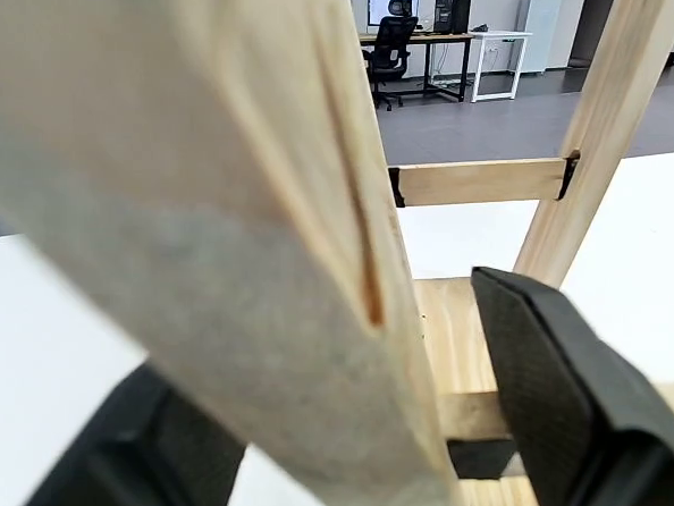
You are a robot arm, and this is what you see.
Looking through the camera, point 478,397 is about 83 mm away.
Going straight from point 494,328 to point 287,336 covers 55 mm.
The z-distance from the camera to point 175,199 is 44 mm.
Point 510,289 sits 73 mm from the camera.
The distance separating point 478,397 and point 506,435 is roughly 11 mm.
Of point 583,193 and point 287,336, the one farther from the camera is point 583,193.
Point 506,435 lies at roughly 73 mm from the camera.
